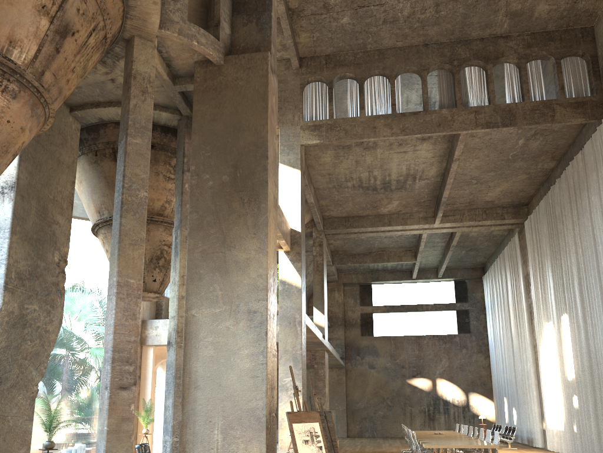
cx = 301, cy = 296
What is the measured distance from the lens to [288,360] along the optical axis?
13249 mm

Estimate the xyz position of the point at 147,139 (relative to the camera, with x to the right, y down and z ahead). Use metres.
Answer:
(-1.96, -2.00, 6.59)

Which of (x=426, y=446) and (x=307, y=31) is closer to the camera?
(x=426, y=446)

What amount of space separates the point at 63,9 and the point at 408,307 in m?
26.2

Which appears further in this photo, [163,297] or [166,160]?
[163,297]

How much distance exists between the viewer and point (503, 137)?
50.1 feet

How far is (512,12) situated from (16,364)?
14.0 meters

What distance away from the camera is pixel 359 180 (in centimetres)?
1808

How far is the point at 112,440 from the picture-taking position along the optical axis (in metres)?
5.70

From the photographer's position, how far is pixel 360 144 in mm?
15668

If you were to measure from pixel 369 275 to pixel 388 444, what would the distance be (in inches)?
416

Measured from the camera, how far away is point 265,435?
20.2 feet

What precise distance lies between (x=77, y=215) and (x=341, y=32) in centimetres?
854

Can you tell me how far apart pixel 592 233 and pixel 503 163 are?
13.6 ft

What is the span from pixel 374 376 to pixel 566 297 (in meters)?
14.5

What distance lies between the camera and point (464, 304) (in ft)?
96.4

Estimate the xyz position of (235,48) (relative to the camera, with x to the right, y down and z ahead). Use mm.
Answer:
(-962, -3634, 7580)

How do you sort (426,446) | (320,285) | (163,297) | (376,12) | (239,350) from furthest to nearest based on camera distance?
(320,285) → (376,12) → (426,446) → (163,297) → (239,350)

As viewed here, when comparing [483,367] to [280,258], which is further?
[483,367]

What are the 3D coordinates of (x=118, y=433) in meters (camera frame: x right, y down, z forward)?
(-2.03, 1.52, 5.76)

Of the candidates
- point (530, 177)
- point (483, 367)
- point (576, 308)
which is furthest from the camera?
point (483, 367)

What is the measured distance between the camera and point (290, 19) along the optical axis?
44.2 feet

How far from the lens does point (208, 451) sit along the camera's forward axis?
20.4ft
